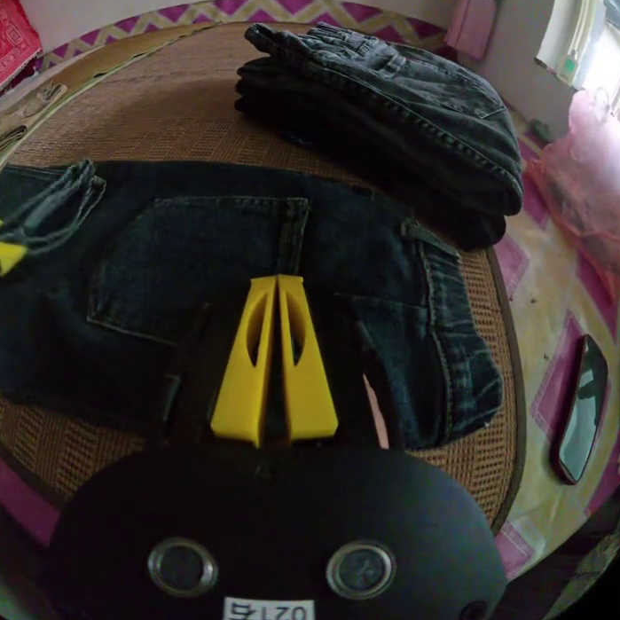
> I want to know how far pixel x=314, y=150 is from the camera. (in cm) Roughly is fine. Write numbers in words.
Thirty-seven centimetres
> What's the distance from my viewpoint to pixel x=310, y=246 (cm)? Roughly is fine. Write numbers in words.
Twenty-six centimetres
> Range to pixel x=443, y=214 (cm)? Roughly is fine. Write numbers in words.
Thirty-two centimetres
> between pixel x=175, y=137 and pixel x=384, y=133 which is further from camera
Pixel x=175, y=137
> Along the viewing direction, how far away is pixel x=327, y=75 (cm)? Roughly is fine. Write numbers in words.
Twenty-five centimetres
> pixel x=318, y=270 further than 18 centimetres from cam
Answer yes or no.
Yes
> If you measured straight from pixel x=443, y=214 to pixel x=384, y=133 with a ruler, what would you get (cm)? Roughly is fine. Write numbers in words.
Fourteen centimetres
